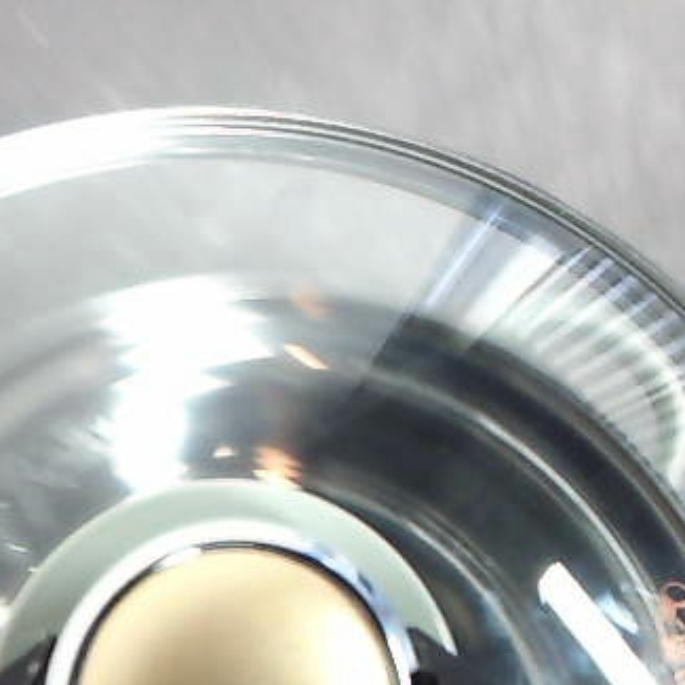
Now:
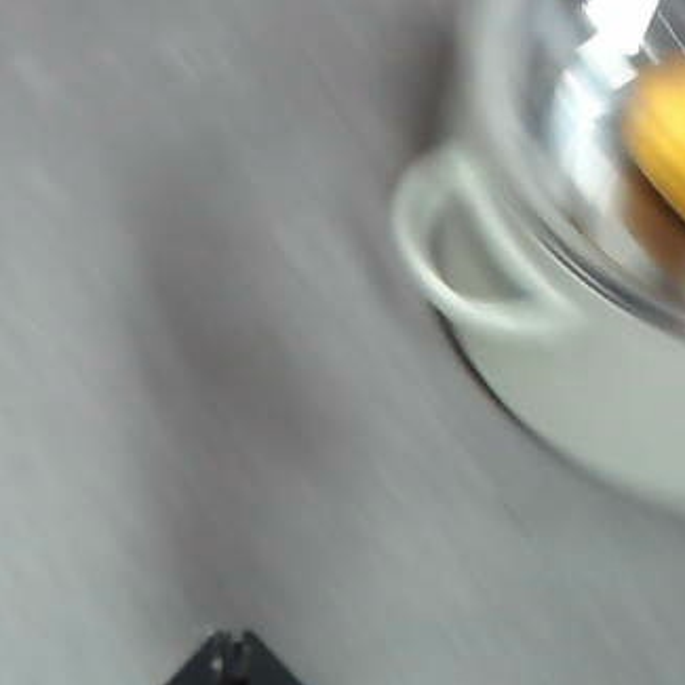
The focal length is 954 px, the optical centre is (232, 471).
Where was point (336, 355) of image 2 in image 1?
out of view
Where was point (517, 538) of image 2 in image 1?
out of view
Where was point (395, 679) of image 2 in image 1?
out of view
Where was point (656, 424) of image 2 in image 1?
out of view
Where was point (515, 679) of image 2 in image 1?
out of view
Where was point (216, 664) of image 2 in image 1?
on the gripper
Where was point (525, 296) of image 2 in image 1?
out of view
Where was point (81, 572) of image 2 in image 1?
out of view
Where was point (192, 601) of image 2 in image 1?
out of view
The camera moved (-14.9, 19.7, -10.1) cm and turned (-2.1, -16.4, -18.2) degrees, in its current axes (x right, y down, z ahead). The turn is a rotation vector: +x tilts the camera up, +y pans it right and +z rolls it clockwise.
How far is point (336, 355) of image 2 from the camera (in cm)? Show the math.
Same point in image 1: out of view, so can't triangulate
Estimated depth ≈ 46.0 cm
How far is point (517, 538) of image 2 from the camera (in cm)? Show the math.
Same point in image 1: out of view, so can't triangulate
Estimated depth ≈ 41.7 cm
